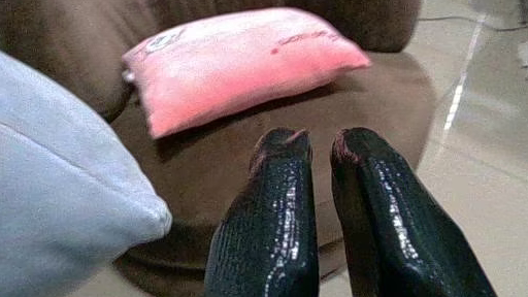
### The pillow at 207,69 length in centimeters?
36.0 cm

